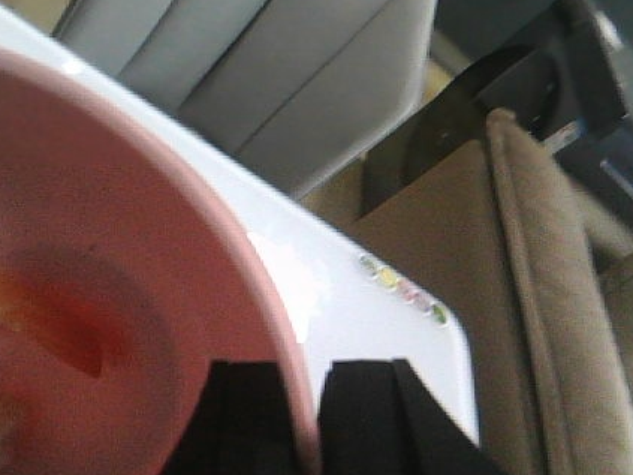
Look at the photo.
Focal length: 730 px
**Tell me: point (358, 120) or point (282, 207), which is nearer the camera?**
point (282, 207)

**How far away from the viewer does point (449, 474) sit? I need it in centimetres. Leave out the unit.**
8.4

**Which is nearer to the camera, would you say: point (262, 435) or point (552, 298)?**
point (262, 435)

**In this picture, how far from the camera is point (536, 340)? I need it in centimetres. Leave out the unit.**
122.5

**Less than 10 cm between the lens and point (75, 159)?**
No.

